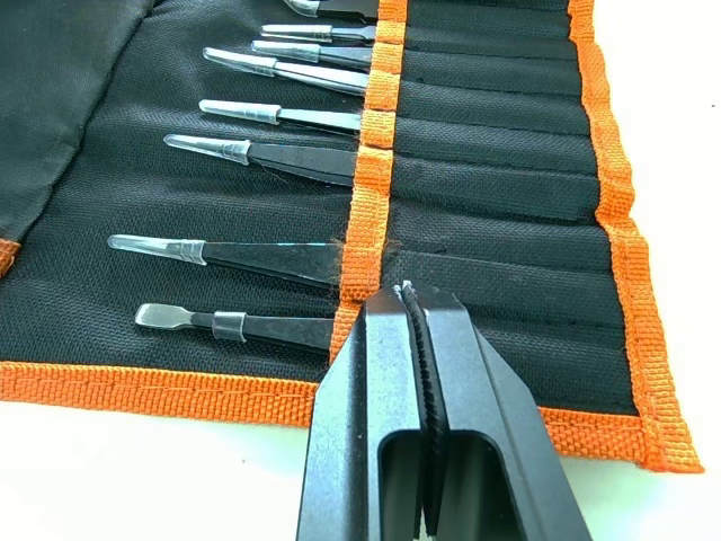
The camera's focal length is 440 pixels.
In camera coordinates, the spot at pixel (98,80) has a depth of 0.151 m.
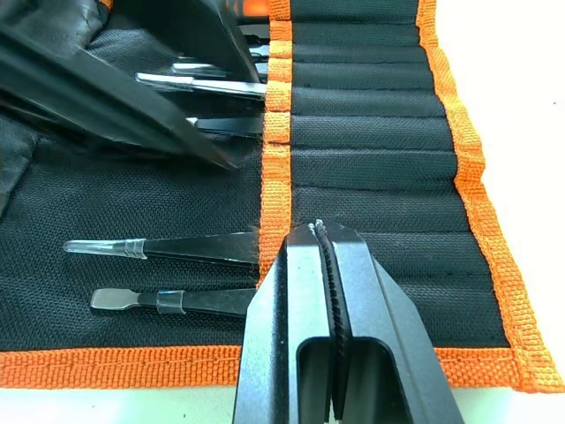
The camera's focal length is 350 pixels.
In camera coordinates, the spot at pixel (205,179) has a depth of 0.128 m.
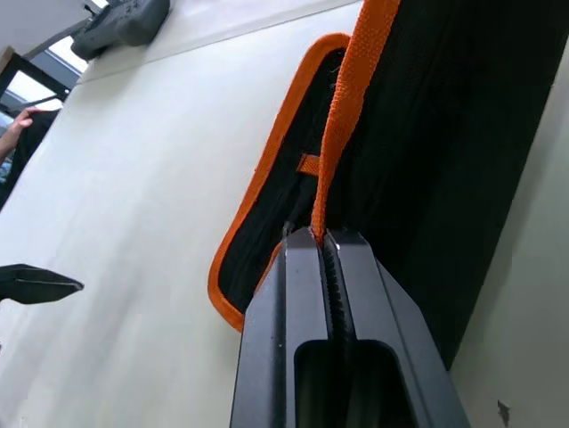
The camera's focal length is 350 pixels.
In camera coordinates, the spot at pixel (436,98) has a depth of 0.112 m.
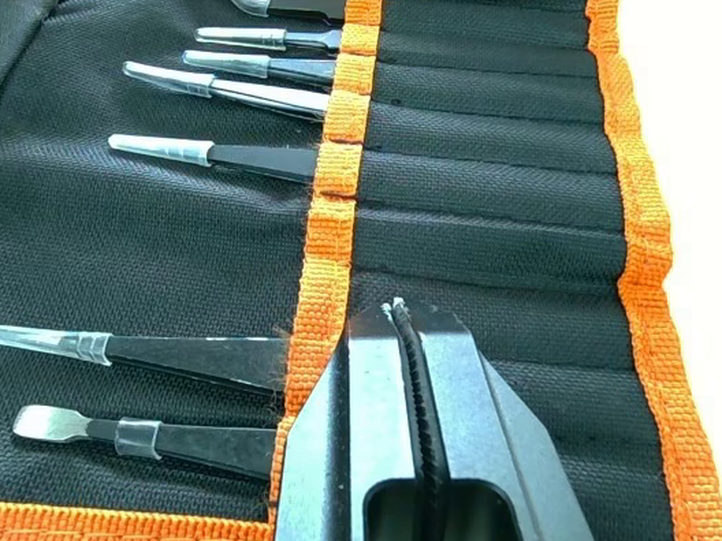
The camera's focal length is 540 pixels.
In camera coordinates, the spot at pixel (492,342) has a depth of 0.112 m.
